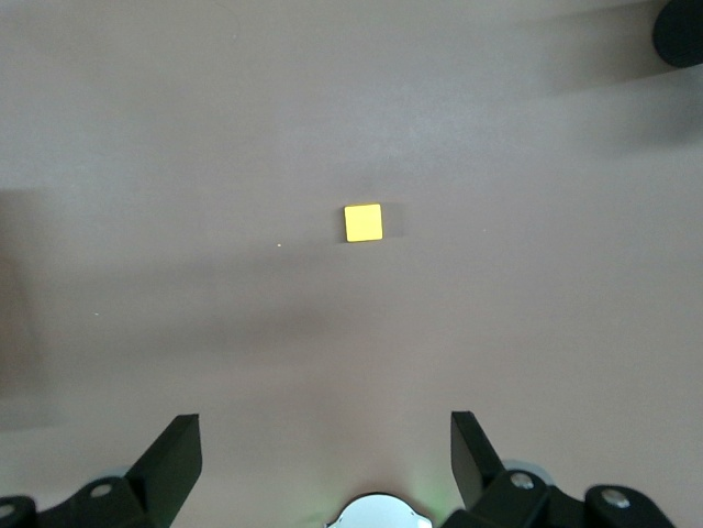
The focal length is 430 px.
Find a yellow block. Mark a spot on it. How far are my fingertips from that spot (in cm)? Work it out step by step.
Where the fingertips would meet: pixel (326, 420), depth ≈ 16.4 cm
Yellow block: pixel (365, 224), depth ≈ 59.5 cm
Forward = object depth − fingertip depth = 59.5 − 16.4 = 43.1 cm
Right of the fingertips ≈ 2.6 cm
Down from the fingertips ≈ -11.7 cm
Total distance = √(forward² + right² + down²) = √(43.1² + 2.6² + (-11.7)²) = 44.7 cm
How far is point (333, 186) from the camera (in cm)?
63.3
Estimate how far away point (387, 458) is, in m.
0.723
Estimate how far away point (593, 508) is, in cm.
9.5
